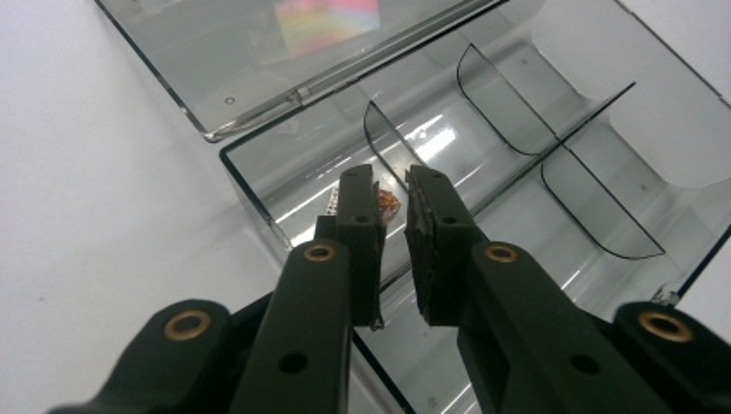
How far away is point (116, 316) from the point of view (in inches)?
5.12

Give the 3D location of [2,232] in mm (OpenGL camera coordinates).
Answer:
(-130, -9, -133)

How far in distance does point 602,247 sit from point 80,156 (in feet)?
0.753

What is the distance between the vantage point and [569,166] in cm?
18.4

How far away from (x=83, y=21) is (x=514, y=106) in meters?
0.207

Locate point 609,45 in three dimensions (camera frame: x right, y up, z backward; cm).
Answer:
(11.4, 7.6, -17.4)

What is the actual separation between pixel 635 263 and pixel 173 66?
0.230 meters

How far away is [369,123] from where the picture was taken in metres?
0.167

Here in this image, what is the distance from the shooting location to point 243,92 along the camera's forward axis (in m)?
0.159

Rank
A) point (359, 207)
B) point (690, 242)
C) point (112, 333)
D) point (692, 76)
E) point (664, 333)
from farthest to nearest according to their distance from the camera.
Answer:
1. point (690, 242)
2. point (692, 76)
3. point (112, 333)
4. point (359, 207)
5. point (664, 333)

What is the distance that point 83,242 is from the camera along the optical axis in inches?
5.37

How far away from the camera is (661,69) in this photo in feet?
0.535

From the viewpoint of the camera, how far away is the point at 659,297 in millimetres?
174

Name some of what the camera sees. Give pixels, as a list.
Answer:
- clear compartment box [518,164]

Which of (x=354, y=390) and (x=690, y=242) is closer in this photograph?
(x=354, y=390)

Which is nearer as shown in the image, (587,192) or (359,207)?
(359,207)

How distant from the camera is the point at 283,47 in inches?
6.72

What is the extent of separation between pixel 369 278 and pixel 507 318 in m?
0.033
